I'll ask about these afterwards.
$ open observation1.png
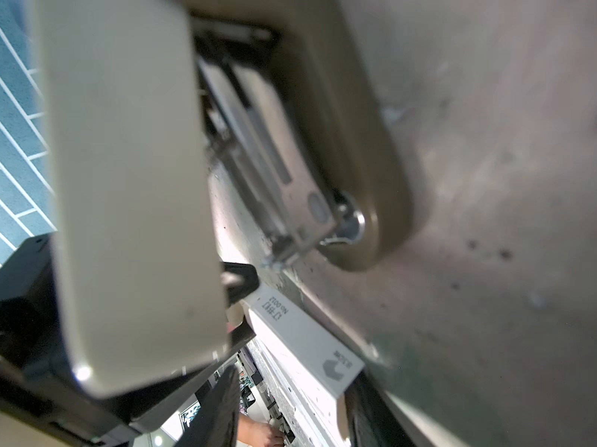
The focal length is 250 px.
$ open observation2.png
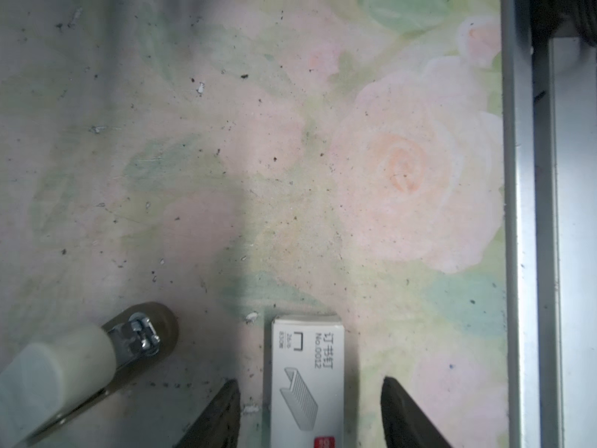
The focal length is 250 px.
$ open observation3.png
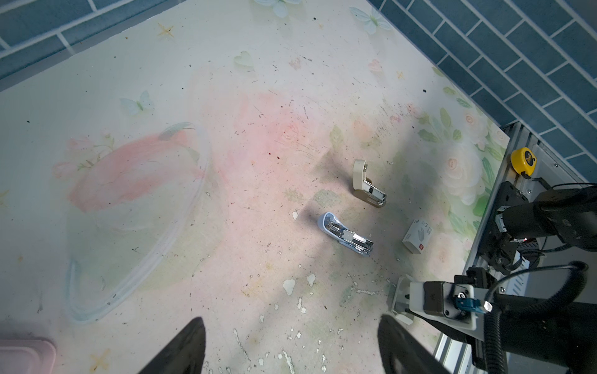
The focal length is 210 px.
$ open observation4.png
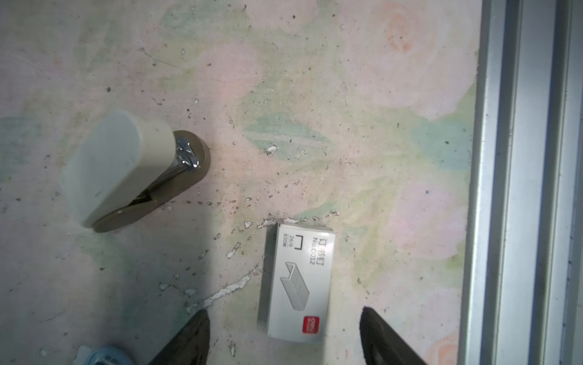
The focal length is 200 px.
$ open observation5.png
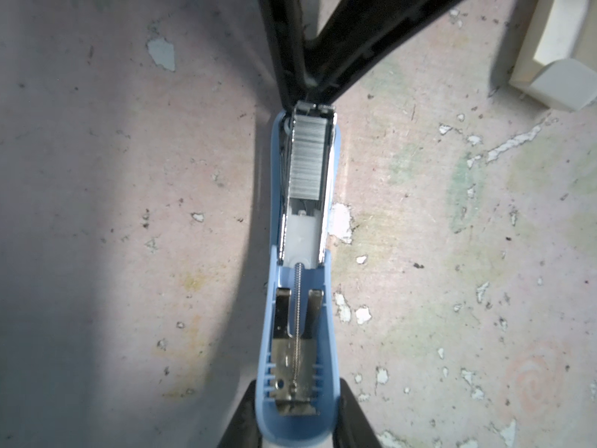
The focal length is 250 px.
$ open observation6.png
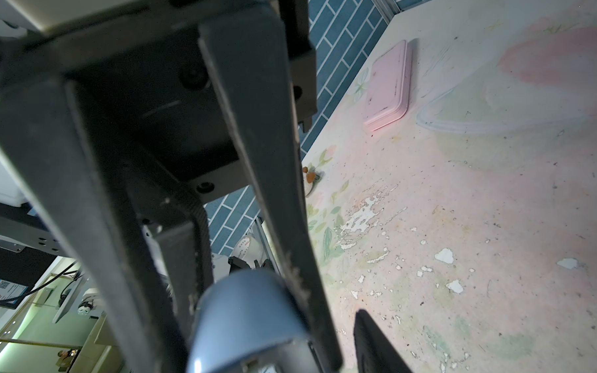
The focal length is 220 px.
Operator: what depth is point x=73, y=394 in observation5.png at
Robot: 9.8 cm
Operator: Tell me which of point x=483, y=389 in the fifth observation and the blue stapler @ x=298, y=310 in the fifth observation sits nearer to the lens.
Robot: the blue stapler @ x=298, y=310 in the fifth observation
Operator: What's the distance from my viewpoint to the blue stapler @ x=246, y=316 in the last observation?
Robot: 5.5 cm
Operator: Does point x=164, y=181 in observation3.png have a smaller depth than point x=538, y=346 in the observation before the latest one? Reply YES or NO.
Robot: NO
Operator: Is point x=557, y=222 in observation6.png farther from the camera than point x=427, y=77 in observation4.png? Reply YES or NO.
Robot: YES
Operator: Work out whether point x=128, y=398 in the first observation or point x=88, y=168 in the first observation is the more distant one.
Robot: point x=128, y=398 in the first observation
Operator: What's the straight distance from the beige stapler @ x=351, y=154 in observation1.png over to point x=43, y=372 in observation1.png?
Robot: 11.0 cm
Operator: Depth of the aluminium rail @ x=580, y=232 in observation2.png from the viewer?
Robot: 11.2 cm
